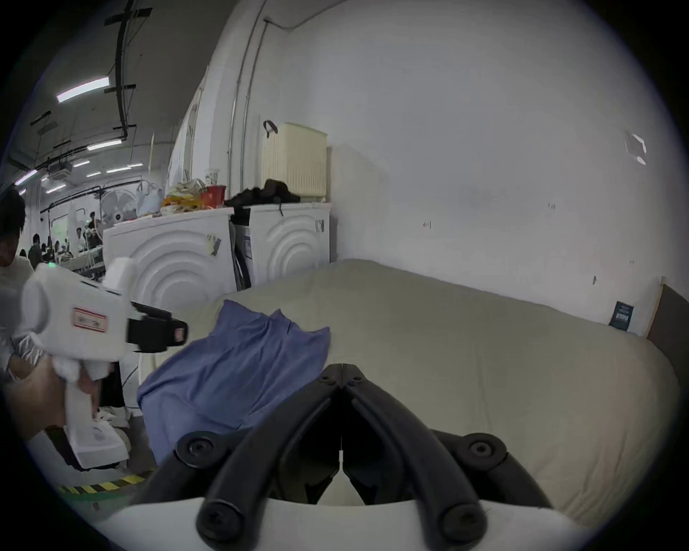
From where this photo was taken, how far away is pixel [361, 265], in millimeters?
1139 mm.
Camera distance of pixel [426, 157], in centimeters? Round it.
91 cm.
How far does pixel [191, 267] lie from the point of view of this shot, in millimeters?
662 mm.
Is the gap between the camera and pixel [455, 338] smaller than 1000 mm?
Yes.
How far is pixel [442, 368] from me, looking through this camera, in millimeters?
380 mm.
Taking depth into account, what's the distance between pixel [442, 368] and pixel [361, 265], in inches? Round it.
32 in.
